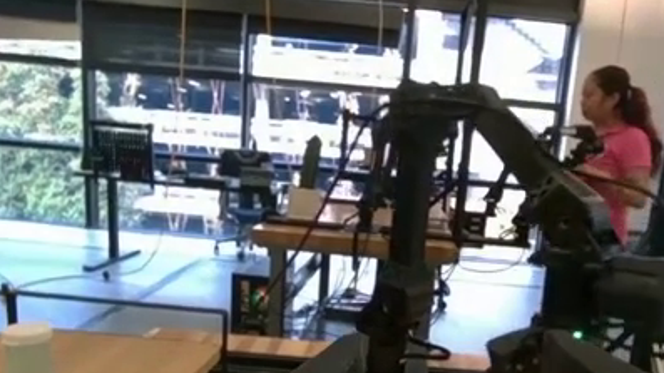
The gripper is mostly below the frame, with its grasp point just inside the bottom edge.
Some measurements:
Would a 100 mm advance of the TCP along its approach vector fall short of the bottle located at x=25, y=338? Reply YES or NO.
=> YES.
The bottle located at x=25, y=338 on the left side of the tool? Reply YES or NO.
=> YES.
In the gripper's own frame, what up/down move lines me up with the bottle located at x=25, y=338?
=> Down: 101 mm.
